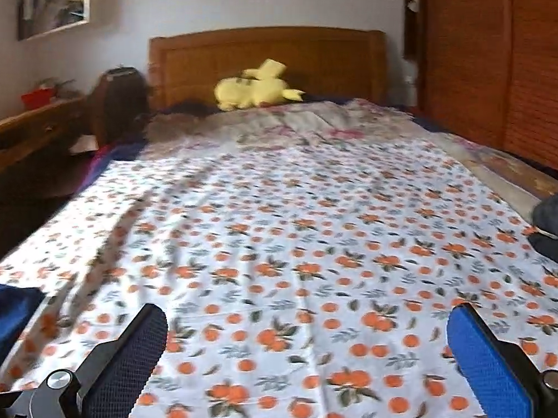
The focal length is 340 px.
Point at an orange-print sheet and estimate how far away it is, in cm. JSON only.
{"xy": [307, 249], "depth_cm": 63.7}
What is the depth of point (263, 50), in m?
1.914
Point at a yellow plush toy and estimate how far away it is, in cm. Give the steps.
Location: (258, 88)
Edge pixels: (214, 92), (283, 80)
Apparent span = sqrt((283 - 214)^2 + (92 - 80)^2) = 70 px
True span ≈ 38.8 cm
Depth = focal length * true span / apparent span = 340 * 38.8 / 70 = 188.5 cm
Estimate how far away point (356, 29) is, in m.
2.015
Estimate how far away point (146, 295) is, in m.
0.495
